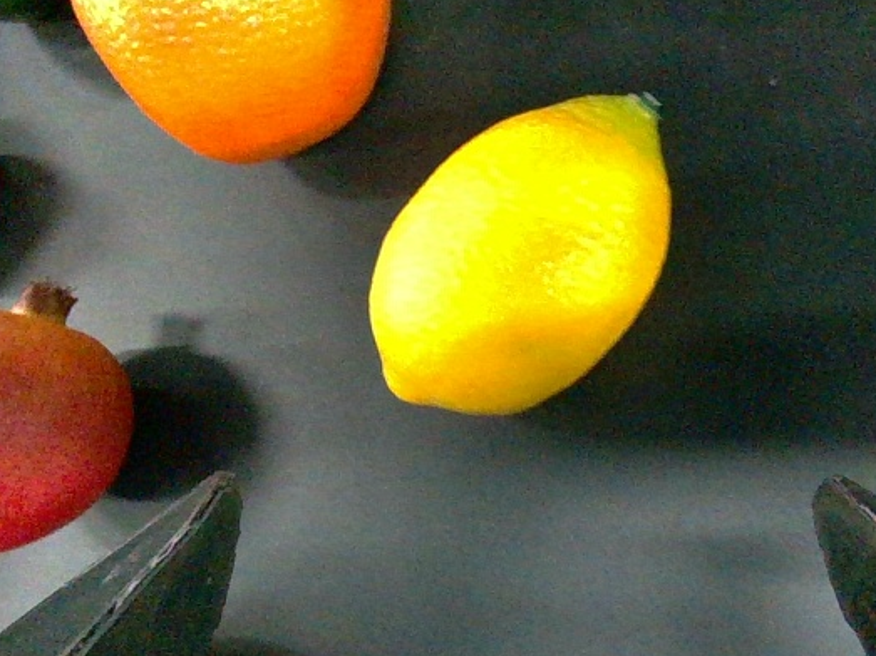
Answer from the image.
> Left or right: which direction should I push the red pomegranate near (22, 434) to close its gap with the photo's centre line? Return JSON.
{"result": "right"}
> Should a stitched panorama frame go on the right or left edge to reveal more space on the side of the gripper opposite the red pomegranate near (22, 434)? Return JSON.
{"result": "right"}
